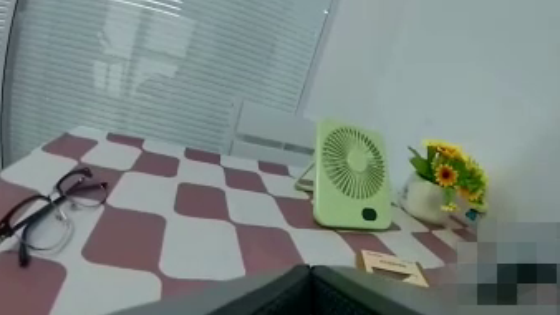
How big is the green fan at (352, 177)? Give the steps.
True size ≈ 15.3 cm
Edge pixels: (352, 126), (352, 227)
Size in pixels = 227 − 126 = 101 px
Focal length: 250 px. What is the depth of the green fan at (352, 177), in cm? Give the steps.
Distance from the camera = focal length × true size / size in pixels = 250 × 15.3 / 101 = 37.9 cm
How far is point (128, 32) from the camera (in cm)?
63.6
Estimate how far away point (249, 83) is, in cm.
80.8
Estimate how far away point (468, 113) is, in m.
0.57
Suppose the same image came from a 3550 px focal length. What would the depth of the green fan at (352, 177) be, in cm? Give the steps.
Distance from the camera = focal length × true size / size in pixels = 3550 × 15.3 / 101 = 537.8 cm
